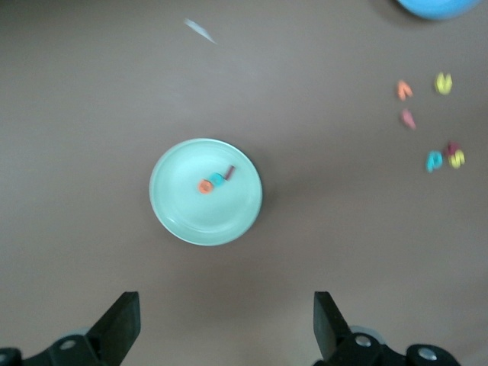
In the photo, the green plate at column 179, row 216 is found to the left of the gripper.
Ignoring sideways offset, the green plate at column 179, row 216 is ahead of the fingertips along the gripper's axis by 0.385 metres.
